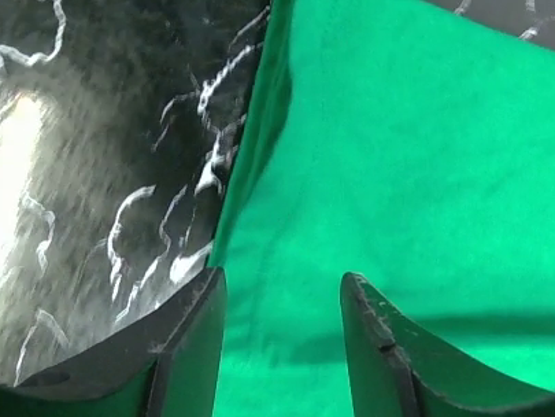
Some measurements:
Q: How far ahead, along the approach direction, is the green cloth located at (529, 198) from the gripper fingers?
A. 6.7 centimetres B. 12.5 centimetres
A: A. 6.7 centimetres
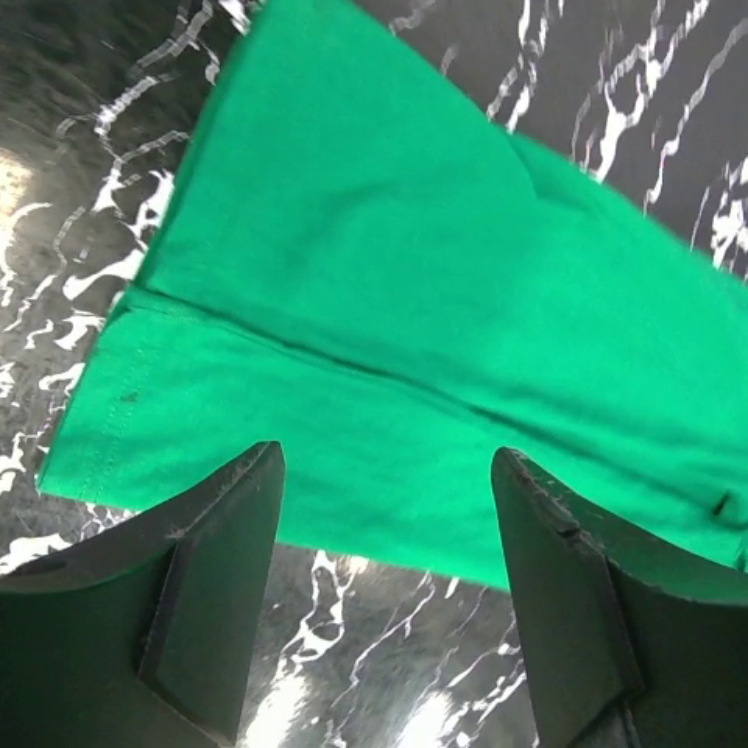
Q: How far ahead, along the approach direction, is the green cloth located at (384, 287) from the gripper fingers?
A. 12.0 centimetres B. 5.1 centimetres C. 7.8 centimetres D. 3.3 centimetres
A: A. 12.0 centimetres
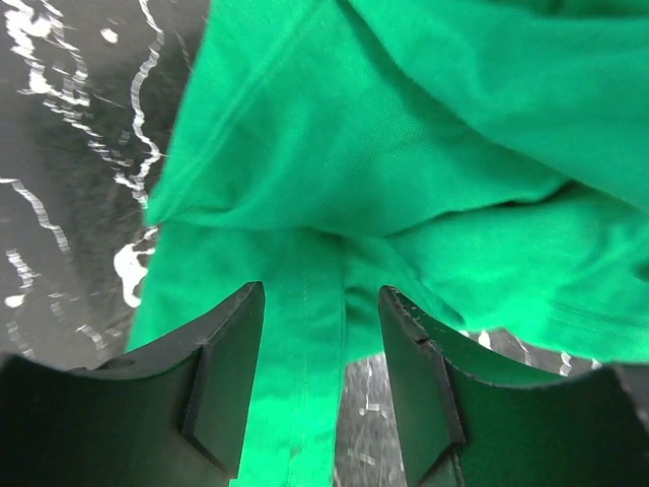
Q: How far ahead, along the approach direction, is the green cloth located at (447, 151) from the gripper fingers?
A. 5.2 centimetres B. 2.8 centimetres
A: B. 2.8 centimetres
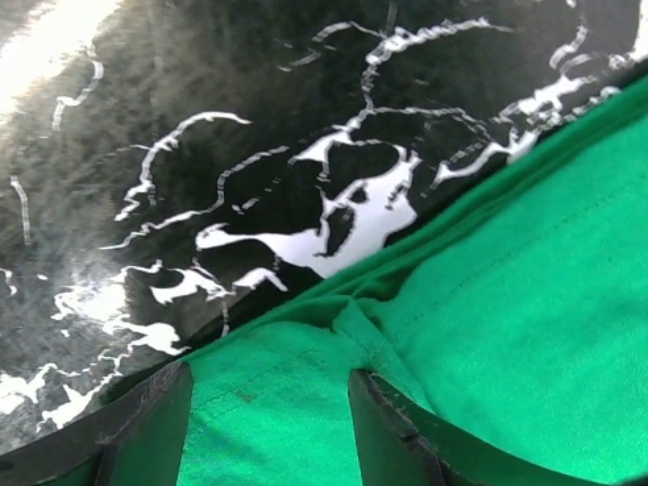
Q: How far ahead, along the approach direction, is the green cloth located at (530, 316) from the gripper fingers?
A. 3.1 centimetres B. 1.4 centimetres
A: B. 1.4 centimetres
